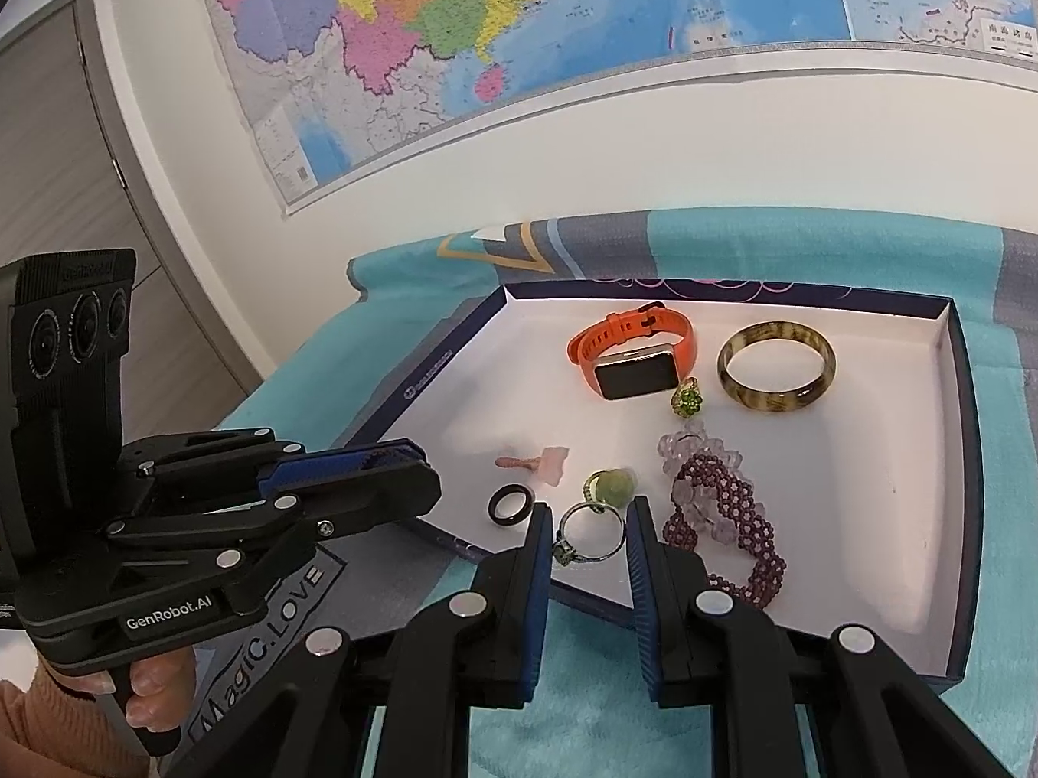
Suppose a calibration error shifted a marker from the orange smartwatch to the map. In which direction is the shift, left or right?
A) left
B) right
Answer:
A)
Which should a helper touch first if told to work through the objects from left to right in this photo, the orange smartwatch or the map?
A) the orange smartwatch
B) the map
Answer:
B)
If the orange smartwatch and the map were slid sideways until both sat on one line of sight from the camera, which would be hidden behind the other, the orange smartwatch or the map?
A) the map
B) the orange smartwatch
Answer:
A)
